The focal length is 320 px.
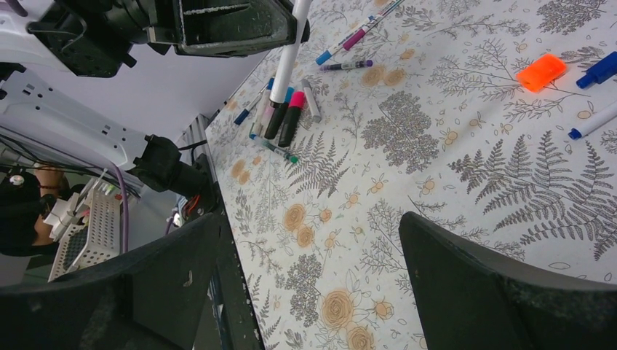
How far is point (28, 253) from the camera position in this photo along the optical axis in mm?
1341

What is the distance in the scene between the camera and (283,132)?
53.3cm

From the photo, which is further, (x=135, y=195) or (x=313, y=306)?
(x=135, y=195)

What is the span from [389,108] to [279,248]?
24.0cm

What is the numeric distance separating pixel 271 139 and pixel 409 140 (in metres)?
0.278

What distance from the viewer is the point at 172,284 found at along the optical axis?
97mm

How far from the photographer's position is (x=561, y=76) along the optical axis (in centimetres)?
29.0

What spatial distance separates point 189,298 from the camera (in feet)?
0.362

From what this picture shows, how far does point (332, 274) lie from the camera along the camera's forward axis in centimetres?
35.9

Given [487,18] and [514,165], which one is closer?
[514,165]

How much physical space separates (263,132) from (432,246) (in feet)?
1.694

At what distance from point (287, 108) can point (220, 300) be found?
343 mm

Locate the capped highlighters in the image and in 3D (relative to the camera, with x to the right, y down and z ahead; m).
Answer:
(291, 122), at (-0.034, -0.095, 0.537)

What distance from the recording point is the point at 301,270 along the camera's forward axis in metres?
0.391

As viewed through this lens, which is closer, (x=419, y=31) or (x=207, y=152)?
(x=419, y=31)

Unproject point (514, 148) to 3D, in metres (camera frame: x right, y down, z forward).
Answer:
(0.188, -0.028, 0.290)

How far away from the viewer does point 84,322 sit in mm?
60

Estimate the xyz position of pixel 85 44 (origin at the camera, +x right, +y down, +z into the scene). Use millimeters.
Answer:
(-208, -123, 286)
